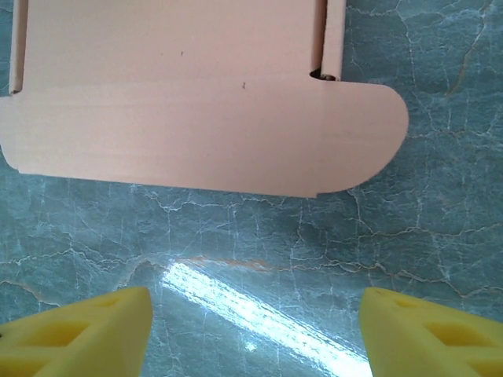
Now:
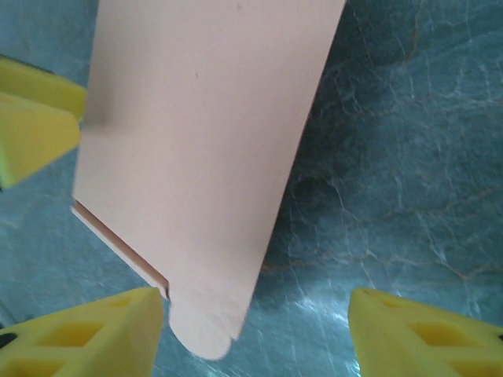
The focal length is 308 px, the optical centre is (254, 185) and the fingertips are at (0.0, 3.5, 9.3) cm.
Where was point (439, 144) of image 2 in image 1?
[464, 176]
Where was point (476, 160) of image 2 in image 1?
[493, 196]
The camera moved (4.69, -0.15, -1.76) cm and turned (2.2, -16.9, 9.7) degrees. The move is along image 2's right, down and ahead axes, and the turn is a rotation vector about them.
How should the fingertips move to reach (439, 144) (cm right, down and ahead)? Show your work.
In image 1: (464, 176)
Lens distortion: small
With the camera's turn undone = (464, 176) rotated by (-2.2, 16.9, -9.7) degrees = (630, 131)
Shift in x = 630 - 439 = 191 px
Pixels from centre = 630 - 254 = 376 px
Depth = (focal length * move right - pixels from centre * move ahead) / shift = (308 * 4.69 - 376 * (-1.76)) / 191 = (1444.52 - (-661.76)) / 191 = 2106.28 / 191 = 11.0 cm
Right of the camera = (x - centre x) * depth / focal length = (439 - 254) * 11.0 / 308 = 6.6 cm
Down from the camera = (y - centre y) * depth / focal length = (144 - 185) * 11.0 / 308 = -1.5 cm
Offset = (right, down, depth) - fingertips = (6.6, -1.5, 11.0) - (0.0, 3.5, 9.3) = (6.6, -5.0, 1.7) cm
Between the fingers? no
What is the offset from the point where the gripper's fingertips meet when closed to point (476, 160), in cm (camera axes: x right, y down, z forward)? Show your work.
In image 1: (493, 196)
Lens distortion: small
With the camera's turn undone = (493, 196) rotated by (-2.2, 16.9, -9.7) degrees = (687, 149)
Shift in x = 687 - 476 = 211 px
Pixels from centre = 687 - 254 = 433 px
Depth = (focal length * move right - pixels from centre * move ahead) / shift = (308 * 4.69 - 433 * (-1.76)) / 211 = (1444.52 - (-762.08)) / 211 = 2206.6 / 211 = 10.5 cm
Right of the camera = (x - centre x) * depth / focal length = (476 - 254) * 10.5 / 308 = 7.6 cm
Down from the camera = (y - centre y) * depth / focal length = (160 - 185) * 10.5 / 308 = -0.9 cm
Offset = (right, down, depth) - fingertips = (7.6, -0.9, 10.5) - (0.0, 3.5, 9.3) = (7.6, -4.4, 1.2) cm
Between the fingers? no
